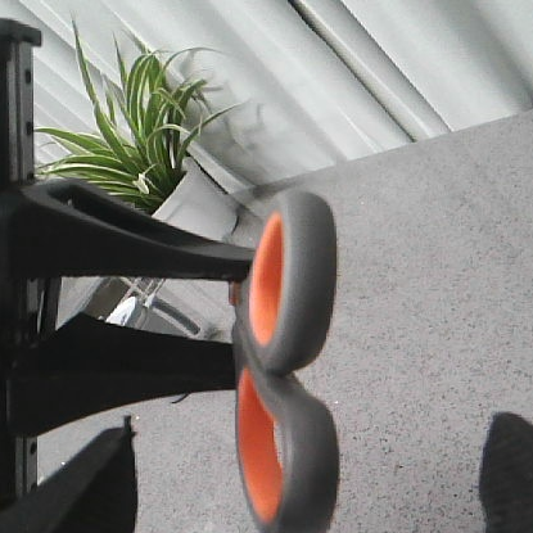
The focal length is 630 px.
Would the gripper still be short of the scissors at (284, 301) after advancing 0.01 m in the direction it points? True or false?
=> true
